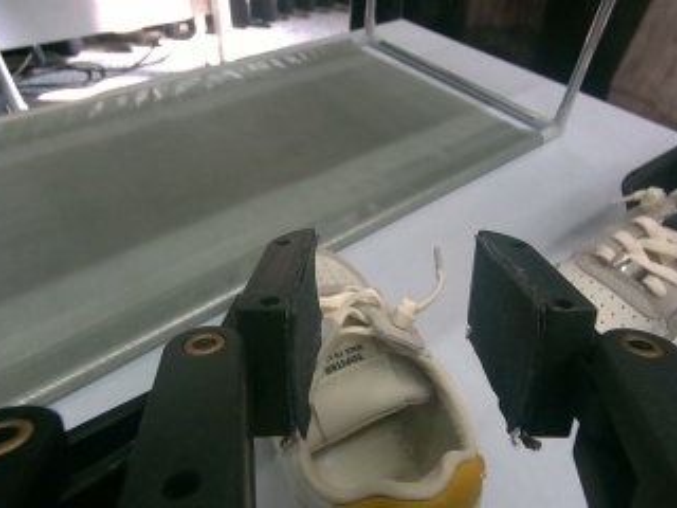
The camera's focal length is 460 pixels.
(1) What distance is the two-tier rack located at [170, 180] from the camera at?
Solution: 0.335 m
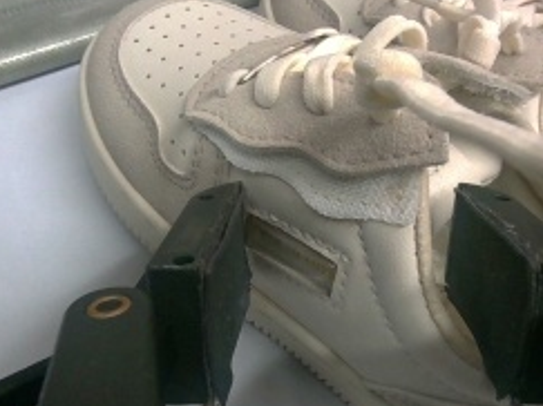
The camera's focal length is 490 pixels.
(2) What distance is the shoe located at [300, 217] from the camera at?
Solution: 0.087 m
